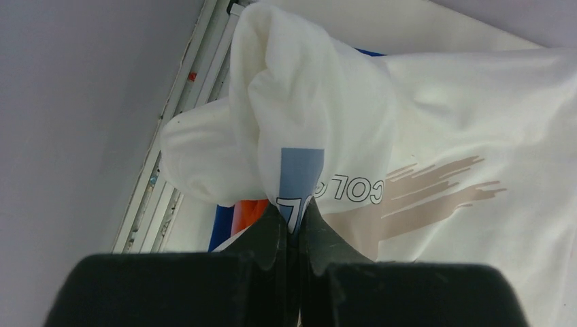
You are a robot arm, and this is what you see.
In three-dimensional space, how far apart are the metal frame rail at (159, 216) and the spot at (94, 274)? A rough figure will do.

About 27cm.

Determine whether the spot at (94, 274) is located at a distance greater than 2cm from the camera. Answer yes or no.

Yes.

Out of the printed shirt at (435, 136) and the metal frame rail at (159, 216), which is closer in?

The printed shirt.

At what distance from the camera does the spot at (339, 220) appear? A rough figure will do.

About 17cm.

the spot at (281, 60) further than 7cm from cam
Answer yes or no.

Yes.

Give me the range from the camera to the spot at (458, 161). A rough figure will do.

About 18cm.

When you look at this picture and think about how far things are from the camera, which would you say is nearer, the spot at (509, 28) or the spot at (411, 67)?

The spot at (411, 67).

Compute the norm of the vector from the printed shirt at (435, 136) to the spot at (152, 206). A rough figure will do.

About 25cm.

